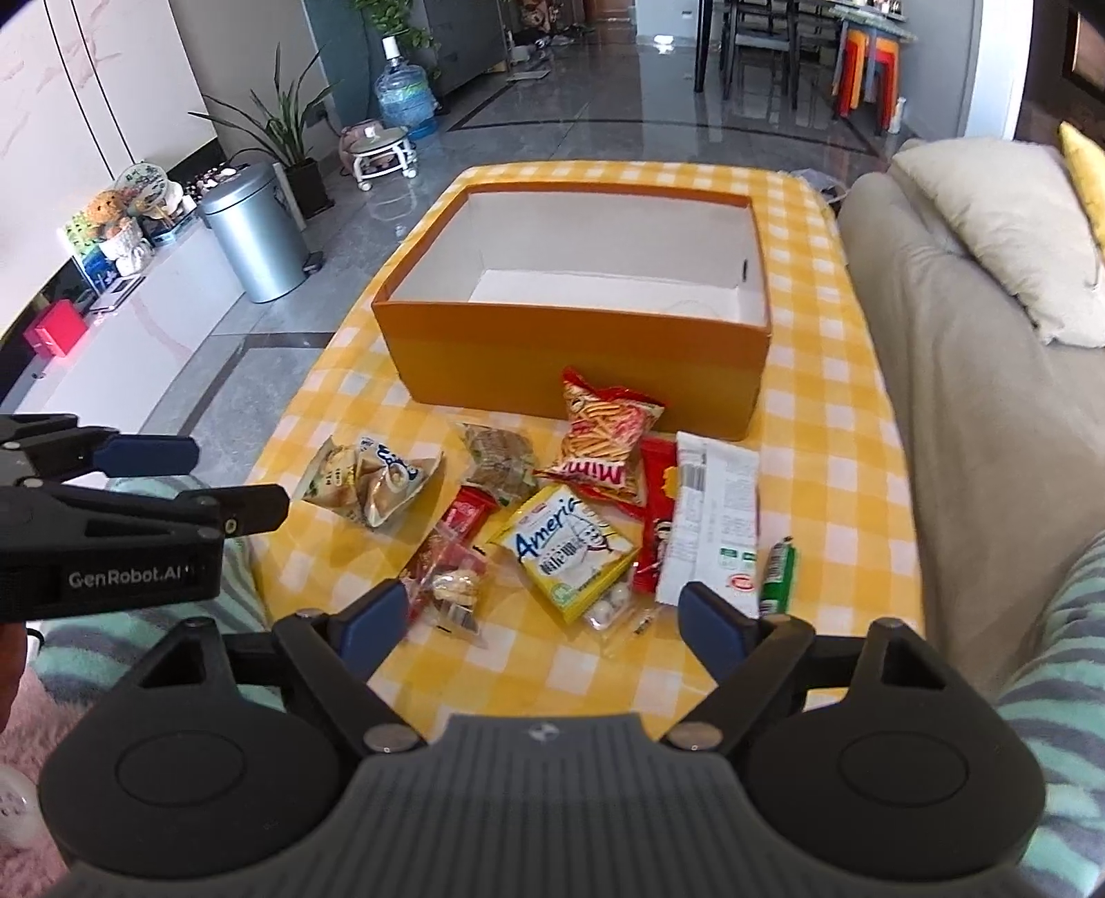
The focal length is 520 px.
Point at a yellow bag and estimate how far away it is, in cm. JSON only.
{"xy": [574, 550], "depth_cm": 32.9}
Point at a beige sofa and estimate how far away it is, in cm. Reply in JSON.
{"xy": [967, 346], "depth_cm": 46.5}
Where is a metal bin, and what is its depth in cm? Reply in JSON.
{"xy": [260, 232], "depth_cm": 122.7}
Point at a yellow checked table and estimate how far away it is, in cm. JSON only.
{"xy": [829, 443], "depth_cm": 38.2}
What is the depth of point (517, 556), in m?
0.331
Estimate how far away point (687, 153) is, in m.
1.714
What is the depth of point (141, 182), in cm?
107.1
